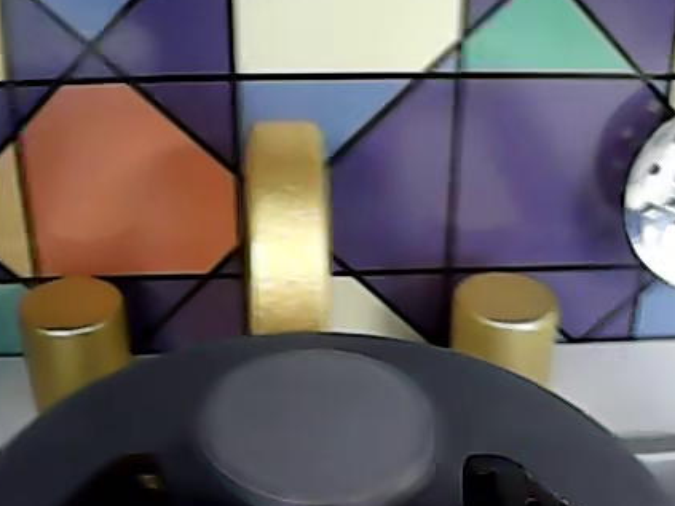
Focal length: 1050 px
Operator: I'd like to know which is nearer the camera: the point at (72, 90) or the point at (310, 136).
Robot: The point at (310, 136) is closest.
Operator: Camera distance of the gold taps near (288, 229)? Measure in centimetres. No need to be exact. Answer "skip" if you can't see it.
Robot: Its depth is about 19 cm.
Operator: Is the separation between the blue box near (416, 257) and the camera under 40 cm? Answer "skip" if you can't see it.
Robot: skip
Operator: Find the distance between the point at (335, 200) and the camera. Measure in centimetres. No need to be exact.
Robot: Roughly 26 cm from the viewpoint.
